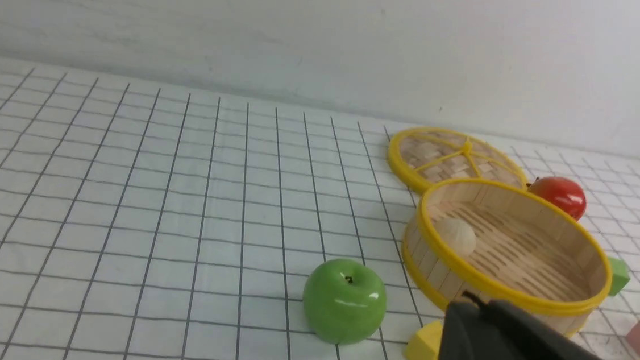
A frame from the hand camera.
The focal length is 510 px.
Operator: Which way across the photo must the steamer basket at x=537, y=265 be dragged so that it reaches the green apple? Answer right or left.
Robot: Left
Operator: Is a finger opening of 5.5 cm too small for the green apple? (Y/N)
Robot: Y
